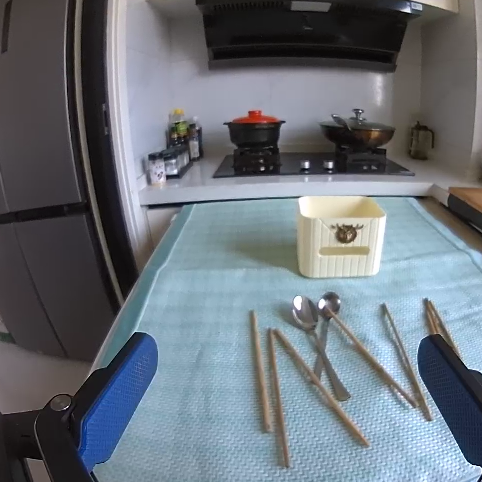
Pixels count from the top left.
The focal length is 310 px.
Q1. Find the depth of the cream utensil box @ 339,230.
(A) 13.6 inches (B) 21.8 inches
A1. B

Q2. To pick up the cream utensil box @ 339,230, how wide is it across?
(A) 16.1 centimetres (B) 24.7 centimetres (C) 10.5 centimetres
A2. A

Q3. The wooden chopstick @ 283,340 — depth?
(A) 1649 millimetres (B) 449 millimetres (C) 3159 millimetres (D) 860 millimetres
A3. B

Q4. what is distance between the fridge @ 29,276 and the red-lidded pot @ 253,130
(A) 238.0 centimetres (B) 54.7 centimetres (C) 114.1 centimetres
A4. C

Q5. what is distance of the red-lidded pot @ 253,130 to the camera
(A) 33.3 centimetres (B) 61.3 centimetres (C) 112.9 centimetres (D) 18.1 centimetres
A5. C

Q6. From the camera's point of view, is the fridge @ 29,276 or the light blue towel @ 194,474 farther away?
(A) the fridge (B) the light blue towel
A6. A

